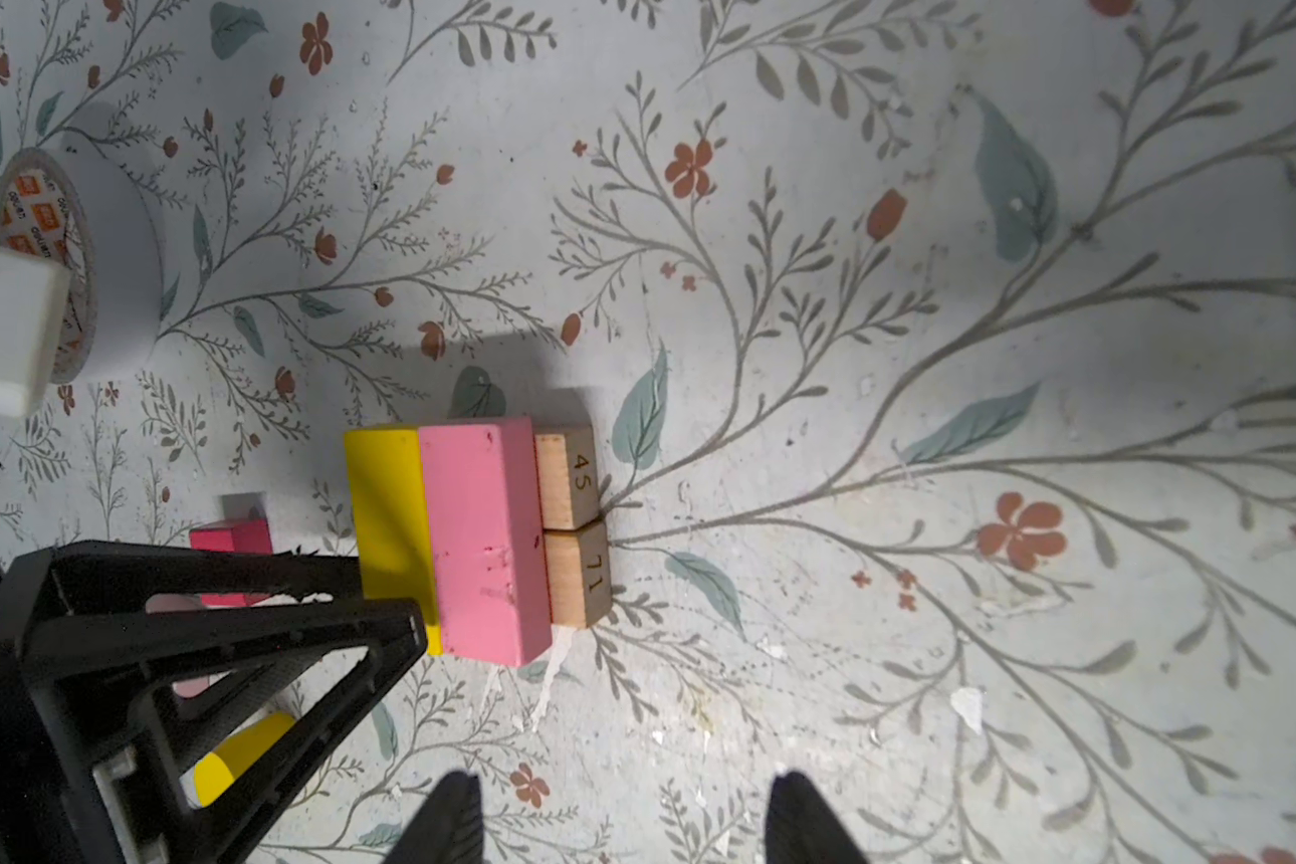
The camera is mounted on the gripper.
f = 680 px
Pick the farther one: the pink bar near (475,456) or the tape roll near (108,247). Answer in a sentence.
Out of the pink bar near (475,456) and the tape roll near (108,247), the one further from the camera is the tape roll.
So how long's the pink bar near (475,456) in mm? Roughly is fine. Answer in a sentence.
The longest measurement of the pink bar near (475,456) is around 59mm.
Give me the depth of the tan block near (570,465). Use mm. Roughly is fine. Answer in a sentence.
The range from the camera to the tan block near (570,465) is 179mm.
